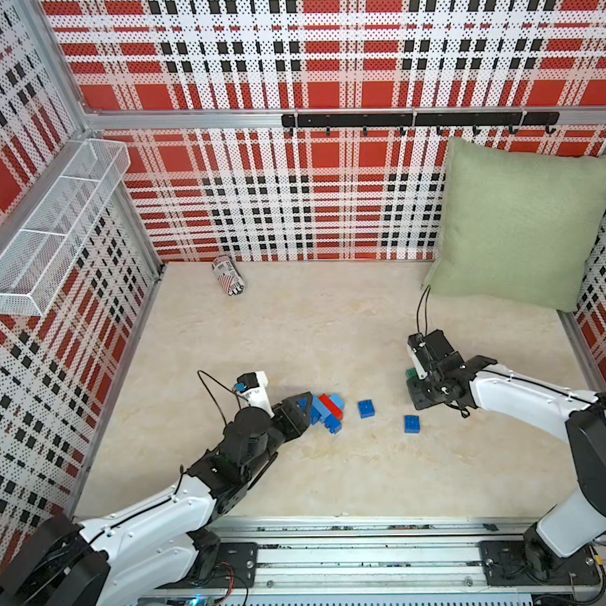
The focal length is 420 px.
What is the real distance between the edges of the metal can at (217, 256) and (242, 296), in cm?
15.6
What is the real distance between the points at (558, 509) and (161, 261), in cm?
117.2
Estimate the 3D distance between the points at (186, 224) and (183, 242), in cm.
7.2
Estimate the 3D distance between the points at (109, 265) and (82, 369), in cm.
26.8
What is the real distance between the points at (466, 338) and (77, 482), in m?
0.951
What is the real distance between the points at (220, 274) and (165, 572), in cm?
76.2
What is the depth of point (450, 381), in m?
0.676
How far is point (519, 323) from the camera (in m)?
1.101
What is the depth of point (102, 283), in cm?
101.7
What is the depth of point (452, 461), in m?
0.876
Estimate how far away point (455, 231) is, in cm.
103.5
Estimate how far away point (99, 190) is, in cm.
80.0
